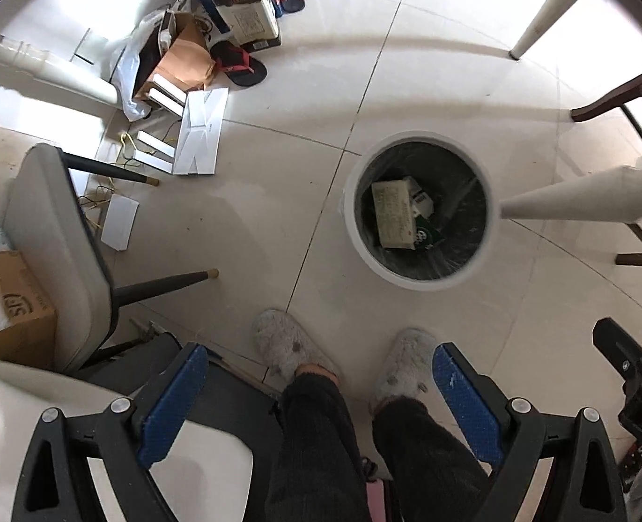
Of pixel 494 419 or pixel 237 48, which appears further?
pixel 237 48

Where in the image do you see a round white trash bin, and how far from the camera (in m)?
(365, 244), 0.431 m

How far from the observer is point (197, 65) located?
2.066ft

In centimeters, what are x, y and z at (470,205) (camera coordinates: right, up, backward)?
(25.9, 9.5, -44.6)

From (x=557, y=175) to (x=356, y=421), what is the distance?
916mm

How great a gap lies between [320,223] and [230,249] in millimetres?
240

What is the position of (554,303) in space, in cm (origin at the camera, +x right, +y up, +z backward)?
(68.0, -12.1, -62.7)

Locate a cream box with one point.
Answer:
[392,214]

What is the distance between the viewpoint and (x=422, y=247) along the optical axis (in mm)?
535

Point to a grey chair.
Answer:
(59, 244)

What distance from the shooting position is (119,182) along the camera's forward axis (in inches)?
29.28

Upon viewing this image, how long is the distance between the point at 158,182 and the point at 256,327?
0.51 metres

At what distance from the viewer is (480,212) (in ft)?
1.37

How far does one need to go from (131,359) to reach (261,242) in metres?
0.43

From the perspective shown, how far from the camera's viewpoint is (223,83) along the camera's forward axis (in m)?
0.69

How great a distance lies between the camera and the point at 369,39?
2.095ft

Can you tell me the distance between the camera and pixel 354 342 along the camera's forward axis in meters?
0.69

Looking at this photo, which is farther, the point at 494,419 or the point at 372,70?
the point at 372,70

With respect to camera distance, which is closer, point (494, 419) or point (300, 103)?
point (494, 419)

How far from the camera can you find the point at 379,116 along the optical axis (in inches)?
25.74
